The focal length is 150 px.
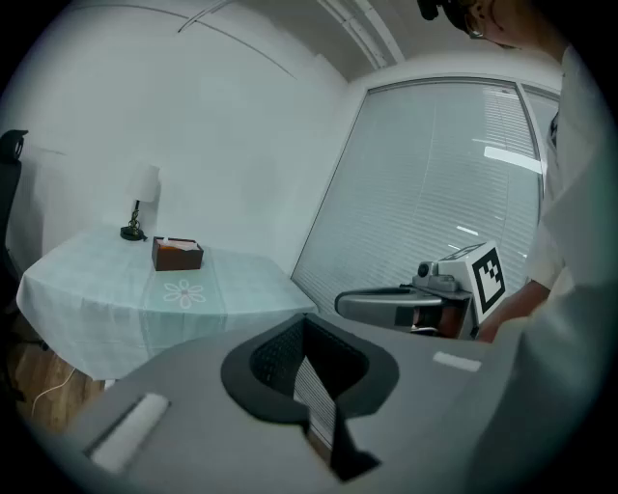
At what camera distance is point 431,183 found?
1.692 feet

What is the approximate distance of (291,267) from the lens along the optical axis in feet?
3.388

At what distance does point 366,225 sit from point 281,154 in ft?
2.586

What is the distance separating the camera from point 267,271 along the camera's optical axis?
918 millimetres

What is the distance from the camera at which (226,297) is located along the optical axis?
50.7 cm

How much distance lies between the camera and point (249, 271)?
807 mm

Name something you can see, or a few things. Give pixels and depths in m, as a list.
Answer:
- tissue box (178, 254): 0.476 m

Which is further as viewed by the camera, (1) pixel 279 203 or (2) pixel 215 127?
(1) pixel 279 203

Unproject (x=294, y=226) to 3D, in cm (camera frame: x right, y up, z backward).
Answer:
(-11.0, 15.2, -110.1)

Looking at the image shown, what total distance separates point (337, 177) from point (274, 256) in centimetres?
78.1

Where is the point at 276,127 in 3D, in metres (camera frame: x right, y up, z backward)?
(-0.225, 0.841, -0.855)

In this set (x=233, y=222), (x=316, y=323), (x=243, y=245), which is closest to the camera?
(x=316, y=323)

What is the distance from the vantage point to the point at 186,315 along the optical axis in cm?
35.1

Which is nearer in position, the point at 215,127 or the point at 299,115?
the point at 215,127

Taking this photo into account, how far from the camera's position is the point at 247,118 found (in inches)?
28.28

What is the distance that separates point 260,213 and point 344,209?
0.598 meters

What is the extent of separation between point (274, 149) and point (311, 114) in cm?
47.3

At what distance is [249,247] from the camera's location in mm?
1063
